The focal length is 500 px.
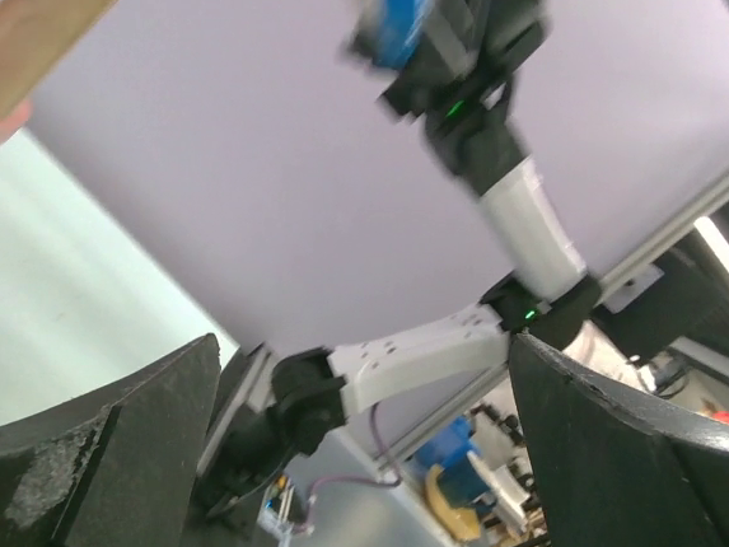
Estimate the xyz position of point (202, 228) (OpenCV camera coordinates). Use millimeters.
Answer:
(-261, -73, 807)

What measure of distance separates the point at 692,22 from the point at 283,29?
0.630 meters

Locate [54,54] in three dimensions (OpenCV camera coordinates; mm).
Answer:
(-140, -99, 226)

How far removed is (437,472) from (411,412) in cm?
24.1

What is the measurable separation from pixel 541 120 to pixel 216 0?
52.6cm

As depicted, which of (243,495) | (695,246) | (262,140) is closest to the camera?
(243,495)

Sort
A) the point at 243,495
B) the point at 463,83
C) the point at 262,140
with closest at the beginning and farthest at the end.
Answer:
the point at 463,83
the point at 243,495
the point at 262,140

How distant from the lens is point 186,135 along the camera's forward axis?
778 millimetres

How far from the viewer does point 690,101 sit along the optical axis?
0.794m

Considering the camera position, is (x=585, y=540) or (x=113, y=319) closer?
(x=585, y=540)

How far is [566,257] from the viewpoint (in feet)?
1.628

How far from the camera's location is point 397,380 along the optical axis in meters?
0.521

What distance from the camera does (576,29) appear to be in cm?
76.4

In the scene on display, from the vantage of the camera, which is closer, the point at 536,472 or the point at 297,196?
the point at 536,472

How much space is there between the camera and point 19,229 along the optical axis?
0.536m

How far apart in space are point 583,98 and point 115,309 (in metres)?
0.741

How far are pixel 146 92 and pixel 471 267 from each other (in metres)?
0.582

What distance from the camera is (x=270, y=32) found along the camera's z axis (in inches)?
29.65

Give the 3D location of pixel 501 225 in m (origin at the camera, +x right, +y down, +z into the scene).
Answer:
(0.128, -0.044, 0.463)

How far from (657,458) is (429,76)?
0.872 feet

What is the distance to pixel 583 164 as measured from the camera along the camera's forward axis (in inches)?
31.79

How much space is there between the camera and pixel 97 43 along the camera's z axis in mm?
747

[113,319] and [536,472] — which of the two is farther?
[113,319]
